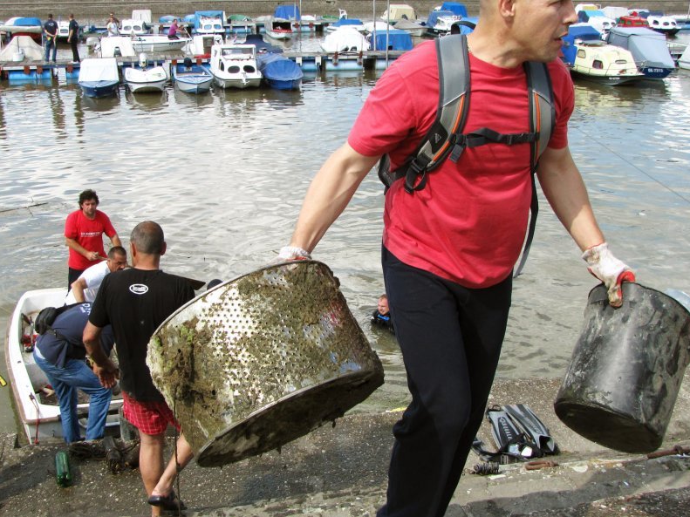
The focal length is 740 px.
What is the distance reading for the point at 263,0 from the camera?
5438cm

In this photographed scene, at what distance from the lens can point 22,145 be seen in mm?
19222

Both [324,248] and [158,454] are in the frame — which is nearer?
[158,454]

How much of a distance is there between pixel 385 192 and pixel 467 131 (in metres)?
0.51

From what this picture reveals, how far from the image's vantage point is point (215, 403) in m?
2.38

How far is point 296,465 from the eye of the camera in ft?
14.4

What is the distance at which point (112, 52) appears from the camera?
33.2m

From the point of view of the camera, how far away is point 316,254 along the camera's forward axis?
37.7ft

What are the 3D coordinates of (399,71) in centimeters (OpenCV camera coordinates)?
(17, -56, 225)

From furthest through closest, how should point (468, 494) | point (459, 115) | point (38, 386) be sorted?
point (38, 386)
point (468, 494)
point (459, 115)

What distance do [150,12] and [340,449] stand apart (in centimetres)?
4812

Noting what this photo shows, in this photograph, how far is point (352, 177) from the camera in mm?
2340

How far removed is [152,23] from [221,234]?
131 ft

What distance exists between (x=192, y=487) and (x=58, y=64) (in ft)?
101

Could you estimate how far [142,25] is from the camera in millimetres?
42852

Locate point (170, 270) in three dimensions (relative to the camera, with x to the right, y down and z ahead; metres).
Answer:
(-2.60, 0.18, 10.96)

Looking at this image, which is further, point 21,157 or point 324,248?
point 21,157

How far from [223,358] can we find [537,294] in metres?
8.30

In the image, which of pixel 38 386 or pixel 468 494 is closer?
pixel 468 494

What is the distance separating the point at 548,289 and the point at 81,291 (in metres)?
6.28

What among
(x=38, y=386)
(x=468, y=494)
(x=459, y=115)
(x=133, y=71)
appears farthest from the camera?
(x=133, y=71)

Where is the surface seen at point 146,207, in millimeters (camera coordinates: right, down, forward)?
(-3726, -948, 13757)

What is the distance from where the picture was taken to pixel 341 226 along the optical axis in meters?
12.8
